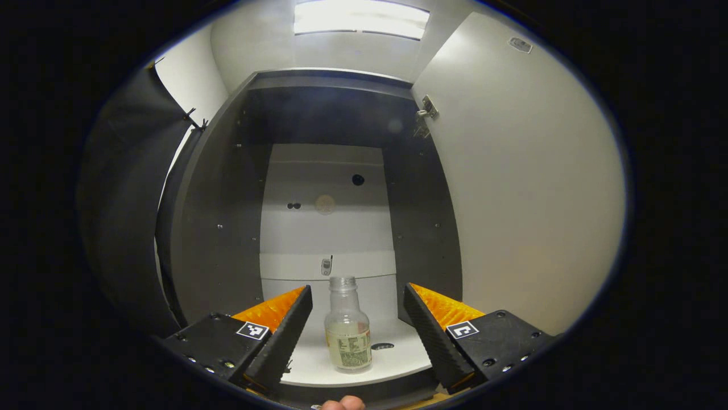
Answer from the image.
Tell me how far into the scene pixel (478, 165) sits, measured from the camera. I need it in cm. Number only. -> 17.3
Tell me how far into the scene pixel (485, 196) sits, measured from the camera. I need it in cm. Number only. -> 16.6
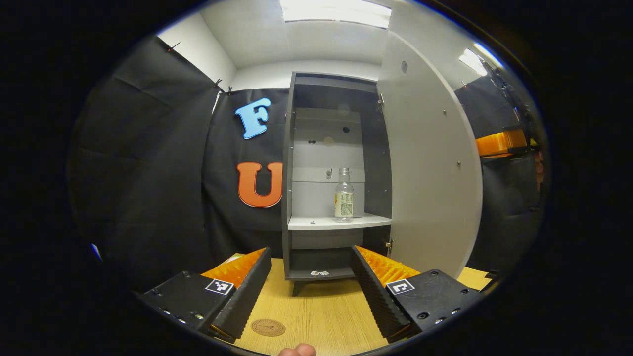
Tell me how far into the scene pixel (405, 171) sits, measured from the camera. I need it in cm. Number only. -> 38.5
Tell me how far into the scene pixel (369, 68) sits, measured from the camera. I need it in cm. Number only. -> 125.6
